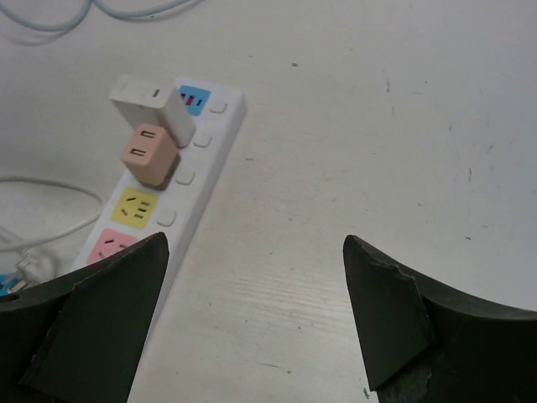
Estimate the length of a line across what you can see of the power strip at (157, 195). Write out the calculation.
Actual size ≈ 8.1 cm
Edges: (120, 179), (202, 214)
Size in pixels = √((202 - 120)² + (214 - 179)²) = 89 px
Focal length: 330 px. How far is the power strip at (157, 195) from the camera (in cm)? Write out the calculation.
Depth = focal length · actual size / size in pixels = 330 · 8.1 / 89 = 30.0 cm
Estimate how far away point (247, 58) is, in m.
0.401
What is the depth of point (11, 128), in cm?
36.9
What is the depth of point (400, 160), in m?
0.337
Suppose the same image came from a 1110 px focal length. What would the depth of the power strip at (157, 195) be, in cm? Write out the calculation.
Depth = focal length · actual size / size in pixels = 1110 · 8.1 / 89 = 101.0 cm
